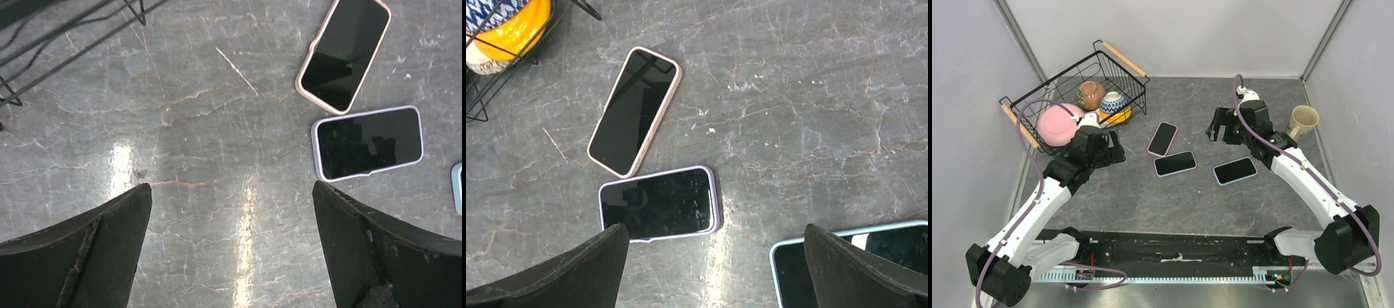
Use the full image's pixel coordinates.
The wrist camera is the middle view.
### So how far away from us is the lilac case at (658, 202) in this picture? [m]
approx. 0.357m

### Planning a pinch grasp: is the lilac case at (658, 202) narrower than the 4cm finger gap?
no

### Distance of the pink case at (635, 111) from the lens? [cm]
approx. 37.2cm

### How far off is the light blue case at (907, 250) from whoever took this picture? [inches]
approx. 10.7in

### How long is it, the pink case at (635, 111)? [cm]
approx. 15.1cm

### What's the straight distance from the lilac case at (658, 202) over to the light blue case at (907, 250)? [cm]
approx. 25.3cm

